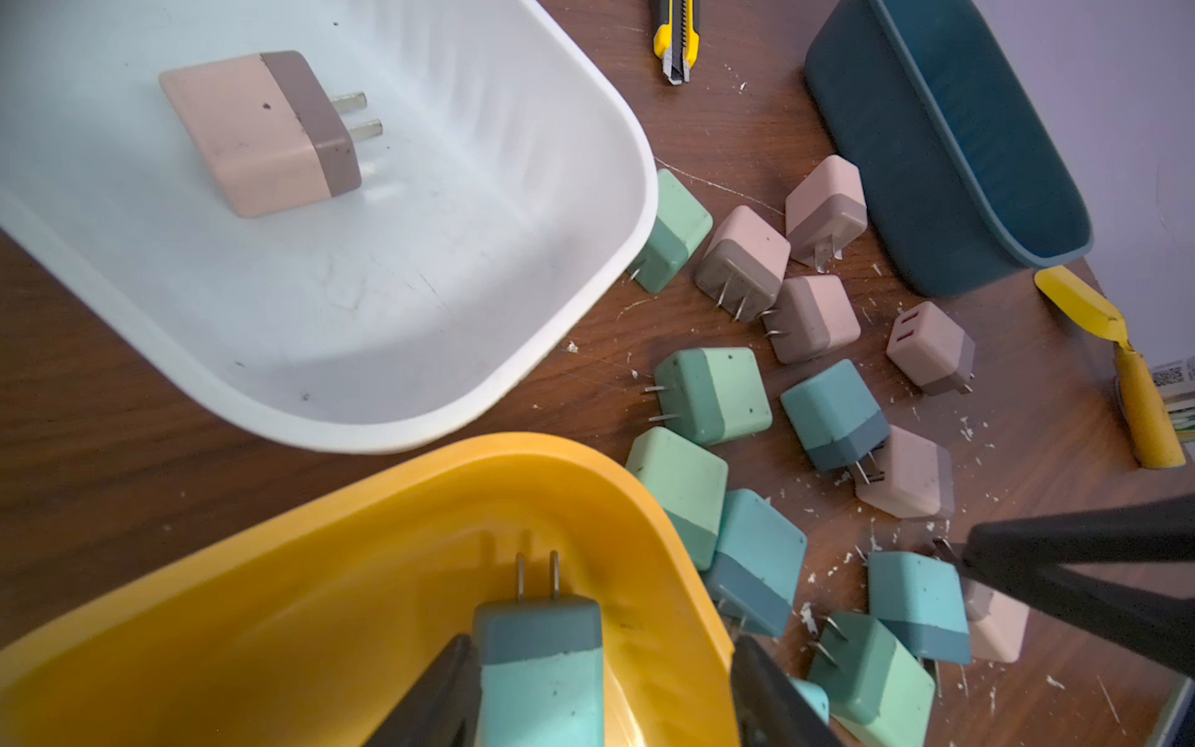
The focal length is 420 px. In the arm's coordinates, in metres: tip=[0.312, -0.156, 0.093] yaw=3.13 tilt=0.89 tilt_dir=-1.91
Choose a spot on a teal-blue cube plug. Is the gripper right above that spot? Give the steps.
Teal-blue cube plug: pixel (540, 673)
Spot straight below the gripper: (545, 624)
Error right in the picture ≈ -0.001 m
Error up in the picture ≈ -0.012 m
Picture right, in the arm's axes = (cos(yaw), sin(yaw)) = (cos(3.13), sin(3.13)) = (-1.000, 0.012)
Picture up, in the arm's axes = (-sin(yaw), cos(yaw)) = (-0.012, -1.000)
Move = error right · picture right + error up · picture up = -0.001 · (-1.000, 0.012) + (-0.012) · (-0.012, -1.000) = (0.001, 0.012) m
New position = tip + move = (0.312, -0.156) + (0.001, 0.012) = (0.313, -0.144) m
Distance to move = √(0.001² + 0.012²) = 0.012 m
Lined up (within 0.02 m)? 0.012 < 0.02, so yes
